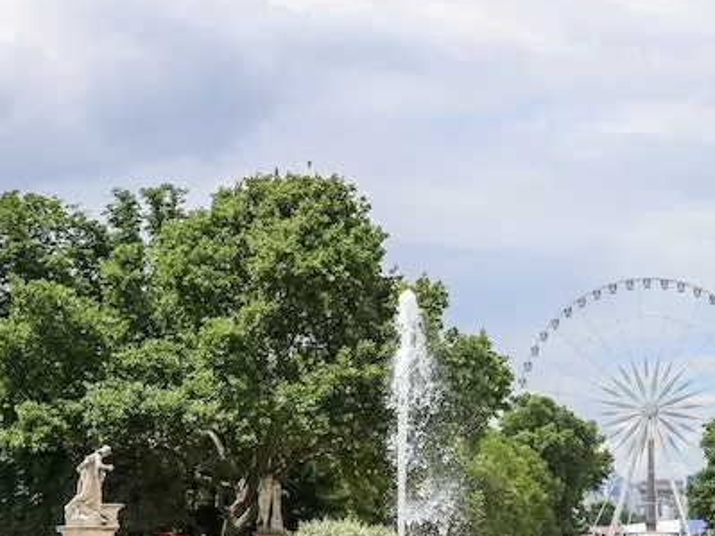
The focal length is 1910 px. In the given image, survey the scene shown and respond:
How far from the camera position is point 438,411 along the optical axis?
4439cm

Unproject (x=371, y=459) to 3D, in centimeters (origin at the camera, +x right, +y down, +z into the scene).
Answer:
(31, 420, 4182)

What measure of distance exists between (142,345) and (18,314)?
2.70m

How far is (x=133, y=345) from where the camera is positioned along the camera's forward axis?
4282 centimetres

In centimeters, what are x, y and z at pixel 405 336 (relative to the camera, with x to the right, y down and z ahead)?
(97, 136, 3821)

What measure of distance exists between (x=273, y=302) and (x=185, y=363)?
2.68 metres

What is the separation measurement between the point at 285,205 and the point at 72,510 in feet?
36.9

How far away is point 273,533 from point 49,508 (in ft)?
20.2

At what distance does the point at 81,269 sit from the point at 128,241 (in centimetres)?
140

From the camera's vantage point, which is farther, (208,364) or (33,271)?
(33,271)

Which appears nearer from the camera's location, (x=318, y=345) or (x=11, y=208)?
(x=318, y=345)

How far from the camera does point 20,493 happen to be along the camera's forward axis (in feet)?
144

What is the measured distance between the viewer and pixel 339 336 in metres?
40.8

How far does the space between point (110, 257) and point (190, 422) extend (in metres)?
9.32

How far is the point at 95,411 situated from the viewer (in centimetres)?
4024

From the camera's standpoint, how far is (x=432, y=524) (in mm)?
49895

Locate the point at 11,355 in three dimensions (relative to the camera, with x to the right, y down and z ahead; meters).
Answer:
(-7.38, 1.91, 41.83)

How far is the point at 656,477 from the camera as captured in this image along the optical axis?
71.5 metres

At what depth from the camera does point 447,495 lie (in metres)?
53.6

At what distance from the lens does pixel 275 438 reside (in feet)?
133
